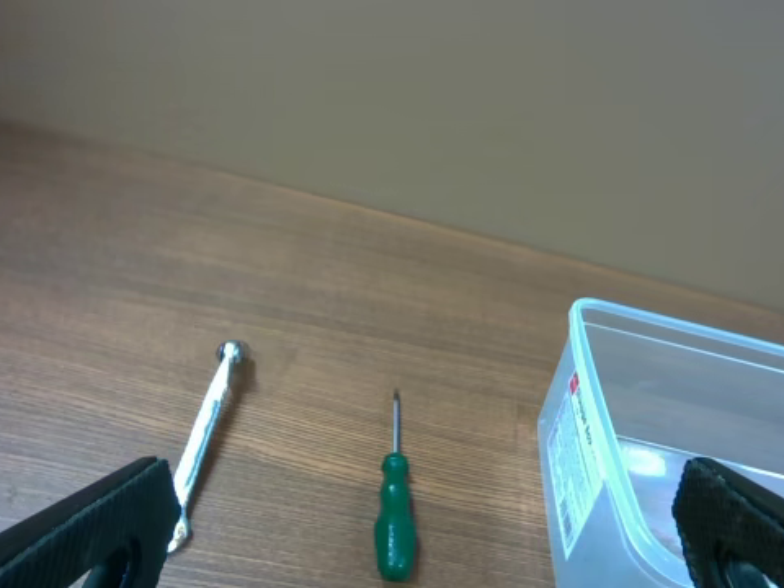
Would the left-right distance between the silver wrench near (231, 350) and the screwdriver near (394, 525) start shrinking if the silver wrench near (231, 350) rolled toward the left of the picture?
no
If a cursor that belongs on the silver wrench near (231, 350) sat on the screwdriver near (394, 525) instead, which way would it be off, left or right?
right
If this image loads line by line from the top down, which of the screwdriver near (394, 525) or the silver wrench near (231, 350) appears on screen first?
the silver wrench
